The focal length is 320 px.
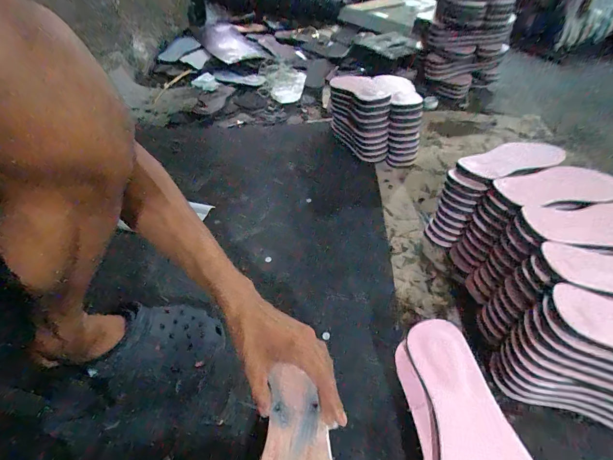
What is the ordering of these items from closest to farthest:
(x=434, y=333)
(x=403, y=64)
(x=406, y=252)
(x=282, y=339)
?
(x=282, y=339), (x=434, y=333), (x=406, y=252), (x=403, y=64)

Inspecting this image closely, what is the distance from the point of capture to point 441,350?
0.39 m

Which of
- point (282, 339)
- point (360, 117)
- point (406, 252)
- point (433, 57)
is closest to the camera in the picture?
point (282, 339)

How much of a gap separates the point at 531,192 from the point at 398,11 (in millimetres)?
1874

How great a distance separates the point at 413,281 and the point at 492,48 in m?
0.90

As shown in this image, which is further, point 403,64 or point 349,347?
point 403,64

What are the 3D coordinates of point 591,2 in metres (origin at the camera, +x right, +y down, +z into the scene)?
(0.906, -0.725, 1.028)

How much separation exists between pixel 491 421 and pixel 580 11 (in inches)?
52.44

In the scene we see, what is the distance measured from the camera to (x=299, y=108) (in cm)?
116.9

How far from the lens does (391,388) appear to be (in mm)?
469

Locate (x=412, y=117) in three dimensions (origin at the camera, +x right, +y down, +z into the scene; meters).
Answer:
(0.244, -0.260, 0.744)

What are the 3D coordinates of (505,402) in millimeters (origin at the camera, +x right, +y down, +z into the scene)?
(269, 233, 436)

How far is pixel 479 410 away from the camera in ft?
1.17

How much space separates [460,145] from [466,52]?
1.321 feet

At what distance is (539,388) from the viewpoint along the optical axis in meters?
0.41

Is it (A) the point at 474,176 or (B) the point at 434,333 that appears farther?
(A) the point at 474,176

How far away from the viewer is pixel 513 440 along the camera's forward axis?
334 mm

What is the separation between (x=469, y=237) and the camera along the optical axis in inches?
22.69

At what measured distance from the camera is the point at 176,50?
142.0 cm

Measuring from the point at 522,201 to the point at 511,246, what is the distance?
0.07m

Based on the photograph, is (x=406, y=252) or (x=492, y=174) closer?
(x=492, y=174)

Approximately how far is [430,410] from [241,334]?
0.24 metres

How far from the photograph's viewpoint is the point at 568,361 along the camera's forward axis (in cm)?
37.3
